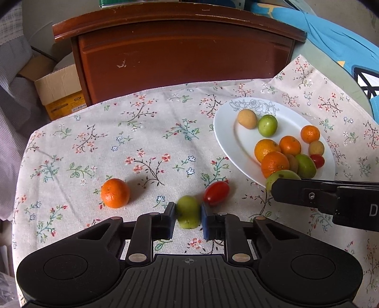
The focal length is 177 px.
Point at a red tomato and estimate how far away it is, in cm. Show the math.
Position in the image: (216, 193)
Edge pixels: (209, 185), (224, 200)
Apparent size = √((224 - 209)² + (200 - 185)²) = 21 px
True size ≈ 2.1 cm
Distance from the camera = focal length · true size / apparent size = 177 · 2.1 / 21 = 17.7 cm
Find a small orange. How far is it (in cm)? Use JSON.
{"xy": [115, 193], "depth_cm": 15.4}
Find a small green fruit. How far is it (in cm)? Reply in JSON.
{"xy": [187, 206], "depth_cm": 14.5}
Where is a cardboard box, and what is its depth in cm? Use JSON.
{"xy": [59, 92], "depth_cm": 30.4}
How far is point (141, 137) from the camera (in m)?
0.232
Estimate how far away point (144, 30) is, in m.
0.200
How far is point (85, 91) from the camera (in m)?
0.243
